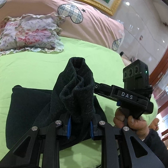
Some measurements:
The pink headboard cover seen at (x=92, y=26) appears at a camera distance of 52.9 cm.
The camera's distance to the floral pillow seen at (x=29, y=34) comes out to 29.2 cm.
Of the pair the green bed sheet seen at (x=17, y=69) and the surface at (x=123, y=129), the one farther out is the green bed sheet seen at (x=17, y=69).
